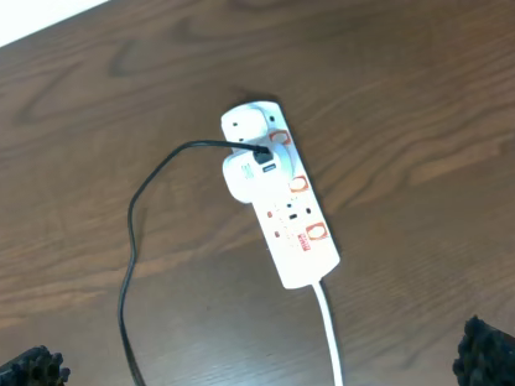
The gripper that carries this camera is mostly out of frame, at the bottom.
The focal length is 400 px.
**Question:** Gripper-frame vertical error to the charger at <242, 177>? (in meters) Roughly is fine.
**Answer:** For the arm to point straight at the charger at <242, 177>, its up/down shift in the tool frame is 0.06 m down.

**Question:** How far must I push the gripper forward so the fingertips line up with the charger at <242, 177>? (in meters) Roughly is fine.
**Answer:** Only counting the approach direction, the charger at <242, 177> is forward of the fingertip plane by 0.31 m.

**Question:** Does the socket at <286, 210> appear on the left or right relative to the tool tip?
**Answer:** In the photo, the socket at <286, 210> is found to the right of the gripper.

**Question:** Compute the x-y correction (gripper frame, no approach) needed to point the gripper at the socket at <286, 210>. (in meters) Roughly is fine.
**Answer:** The alignment correction needed for the socket at <286, 210> in the gripper frame is 0.04 m right and 0.10 m down.

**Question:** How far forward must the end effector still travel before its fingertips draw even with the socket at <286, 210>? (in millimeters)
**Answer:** Along the tool axis, the socket at <286, 210> sits beyond the tool tip by 321 mm.

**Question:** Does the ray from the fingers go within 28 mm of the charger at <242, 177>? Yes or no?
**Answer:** no

